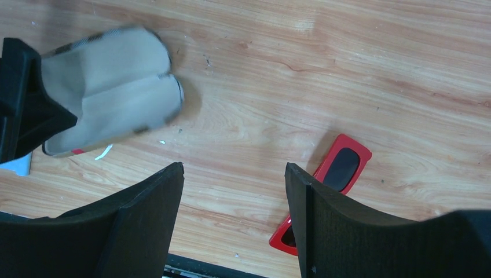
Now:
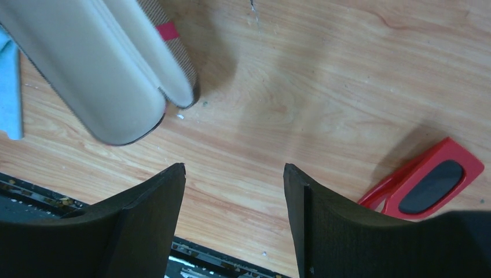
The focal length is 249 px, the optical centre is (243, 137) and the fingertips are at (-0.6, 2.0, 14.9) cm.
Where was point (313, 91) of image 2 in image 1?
[254, 114]
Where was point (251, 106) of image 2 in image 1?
[214, 129]
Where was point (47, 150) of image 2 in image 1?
[49, 184]
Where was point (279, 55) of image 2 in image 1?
[229, 93]
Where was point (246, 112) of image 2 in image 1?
[211, 133]
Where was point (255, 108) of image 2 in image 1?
[216, 130]
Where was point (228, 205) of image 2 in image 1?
[203, 213]
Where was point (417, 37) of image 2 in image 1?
[311, 75]
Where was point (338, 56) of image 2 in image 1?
[266, 90]
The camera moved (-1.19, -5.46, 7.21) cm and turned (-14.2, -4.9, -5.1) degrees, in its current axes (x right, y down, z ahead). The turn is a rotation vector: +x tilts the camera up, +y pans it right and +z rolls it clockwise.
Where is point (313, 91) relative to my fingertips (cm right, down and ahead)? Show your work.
In image 1: (254, 114)
Lens distortion: small
Without the rotation = (254, 114) rotated by (14.2, 4.9, 5.1) degrees = (282, 51)
Disparity in y = 51 − 91 = -40 px
Pixels from centre = 51 − 137 = -86 px
Depth = (focal length × move down − pixels from centre × move ahead) ÷ disparity = (249 × (-5.46) − (-86) × 7.21) ÷ (-40) = (-1359.54 − (-620.06)) ÷ (-40) = -739.48 ÷ (-40) = 18.5 cm
Right of the camera = (x − centre x) × depth ÷ focal length = (313 − 243) × 18.5 ÷ 249 = 5.2 cm
Down from the camera = (y − centre y) × depth ÷ focal length = (91 − 137) × 18.5 ÷ 249 = -3.4 cm
Offset = (right, down, depth) − fingertips = (5.2, -3.4, 18.5) − (-0.6, 2.0, 14.9) = (5.8, -5.4, 3.6) cm
Is that point where the fingertips would close? no
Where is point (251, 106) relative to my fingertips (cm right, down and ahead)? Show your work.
In image 1: (214, 129)
Lens distortion: small
Without the rotation = (214, 129) rotated by (14.2, 4.9, 5.1) degrees = (238, 64)
Disparity in y = 64 − 106 = -42 px
Pixels from centre = 64 − 137 = -73 px
Depth = (focal length × move down − pixels from centre × move ahead) ÷ disparity = (249 × (-5.46) − (-73) × 7.21) ÷ (-42) = (-1359.54 − (-526.33)) ÷ (-42) = -833.21 ÷ (-42) = 19.8 cm
Right of the camera = (x − centre x) × depth ÷ focal length = (251 − 243) × 19.8 ÷ 249 = 0.6 cm
Down from the camera = (y − centre y) × depth ÷ focal length = (106 − 137) × 19.8 ÷ 249 = -2.5 cm
Offset = (right, down, depth) − fingertips = (0.6, -2.5, 19.8) − (-0.6, 2.0, 14.9) = (1.2, -4.5, 4.9) cm
Is that point where the fingertips would close? no
